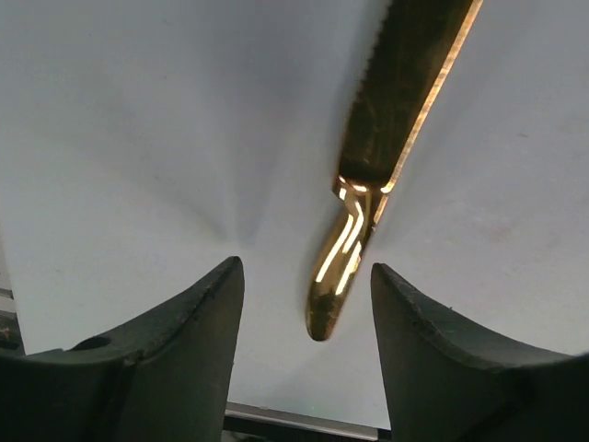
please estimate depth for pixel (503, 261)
6.3 inches.
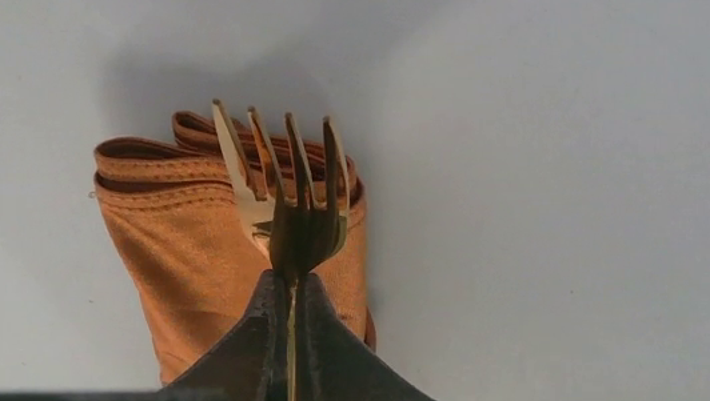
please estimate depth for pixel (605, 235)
6.3 inches.
